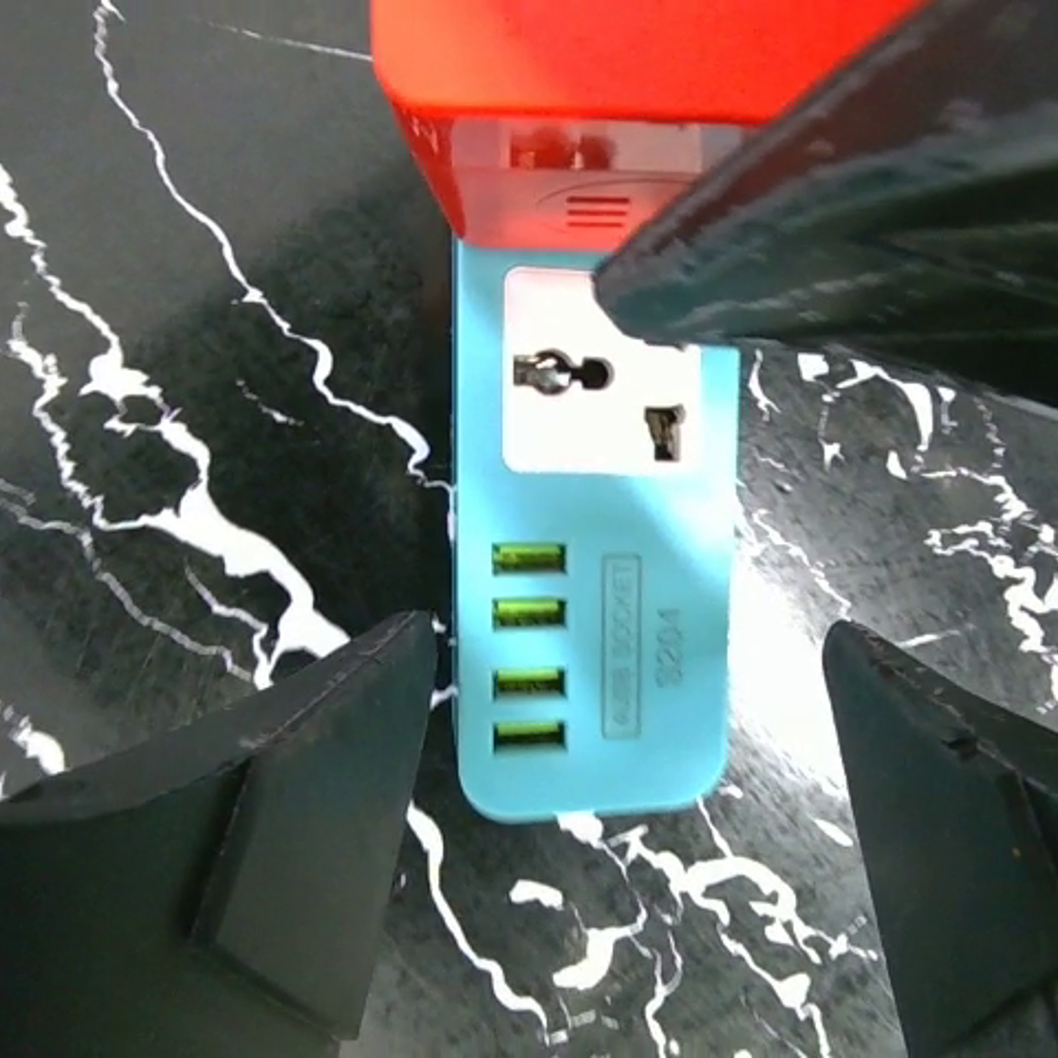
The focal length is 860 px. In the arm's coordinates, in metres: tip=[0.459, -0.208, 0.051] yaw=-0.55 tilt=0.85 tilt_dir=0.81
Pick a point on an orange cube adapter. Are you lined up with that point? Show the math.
Orange cube adapter: pixel (558, 120)
Where the gripper would land if lowered vertically: (627, 645)
Gap right in the picture ≈ -0.021 m
Gap up in the picture ≈ 0.062 m
Picture right, in the arm's axes = (cos(yaw), sin(yaw)) = (cos(-0.55), sin(-0.55)) = (0.853, -0.523)
Picture up, in the arm's axes = (-sin(yaw), cos(yaw)) = (0.523, 0.853)
Move = gap right × picture right + gap up × picture up = -0.021 × (0.853, -0.523) + 0.062 × (0.523, 0.853) = (0.015, 0.064) m
New position = tip + move = (0.459, -0.208) + (0.015, 0.064) = (0.474, -0.144) m
Distance to move = √(0.015² + 0.064²) = 0.066 m
Lined up (within 0.02 m)? 0.066 ≥ 0.02, so no
